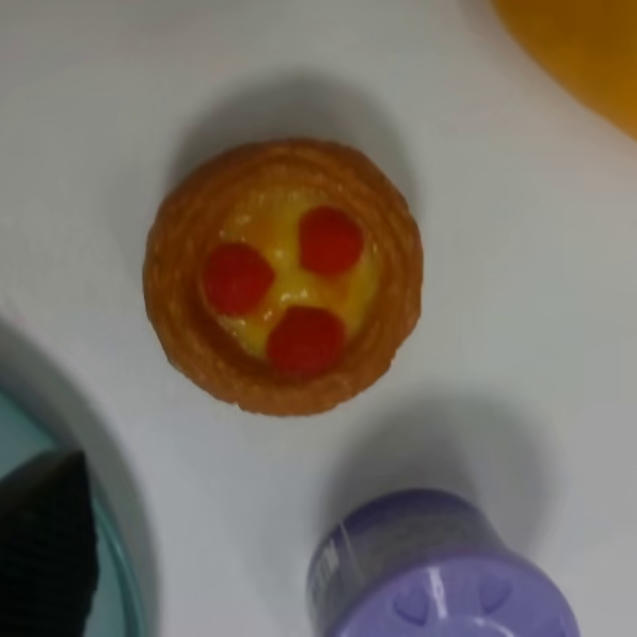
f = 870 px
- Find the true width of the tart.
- ~0.069 m
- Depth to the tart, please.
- ~0.217 m
